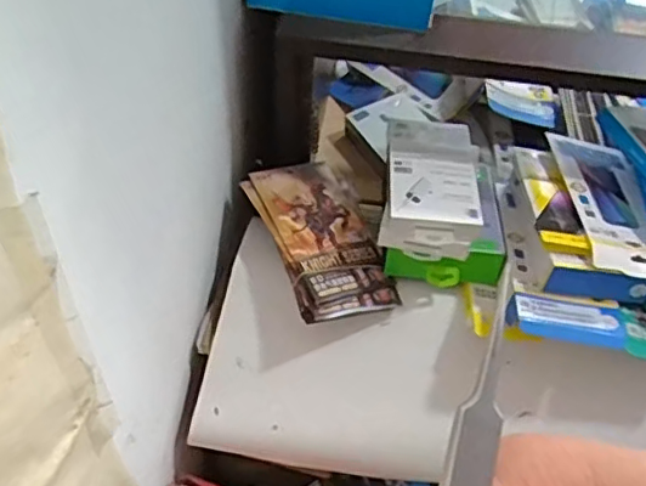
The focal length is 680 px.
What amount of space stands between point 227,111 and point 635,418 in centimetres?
60.9

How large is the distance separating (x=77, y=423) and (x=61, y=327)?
0.303 feet

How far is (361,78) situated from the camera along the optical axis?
1114mm

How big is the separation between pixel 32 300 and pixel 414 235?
17.92 inches

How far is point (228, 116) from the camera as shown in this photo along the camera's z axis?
814 mm

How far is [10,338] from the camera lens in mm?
392

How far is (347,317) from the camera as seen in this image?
0.81 meters

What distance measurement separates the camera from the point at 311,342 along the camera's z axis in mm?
830

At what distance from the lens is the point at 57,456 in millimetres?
487

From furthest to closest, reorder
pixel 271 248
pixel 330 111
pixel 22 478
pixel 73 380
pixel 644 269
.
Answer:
pixel 330 111
pixel 271 248
pixel 644 269
pixel 73 380
pixel 22 478

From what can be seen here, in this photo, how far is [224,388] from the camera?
2.689 ft

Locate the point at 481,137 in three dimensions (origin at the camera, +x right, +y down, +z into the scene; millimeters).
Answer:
(243, -161, 1037)

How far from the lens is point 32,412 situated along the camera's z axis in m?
0.43

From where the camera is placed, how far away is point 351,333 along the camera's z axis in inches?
32.32

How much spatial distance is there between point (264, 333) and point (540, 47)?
469mm

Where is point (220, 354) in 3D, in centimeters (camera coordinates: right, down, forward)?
(-12.6, 13.6, 83.0)

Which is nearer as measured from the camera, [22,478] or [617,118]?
[22,478]

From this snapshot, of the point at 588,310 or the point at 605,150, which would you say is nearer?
the point at 588,310

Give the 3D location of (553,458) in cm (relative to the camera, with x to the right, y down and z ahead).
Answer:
(4.5, 4.2, 13.1)

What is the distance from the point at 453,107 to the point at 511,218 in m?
0.27

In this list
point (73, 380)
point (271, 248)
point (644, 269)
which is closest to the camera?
point (73, 380)

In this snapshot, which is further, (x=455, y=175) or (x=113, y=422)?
(x=455, y=175)

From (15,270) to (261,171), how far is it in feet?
1.65
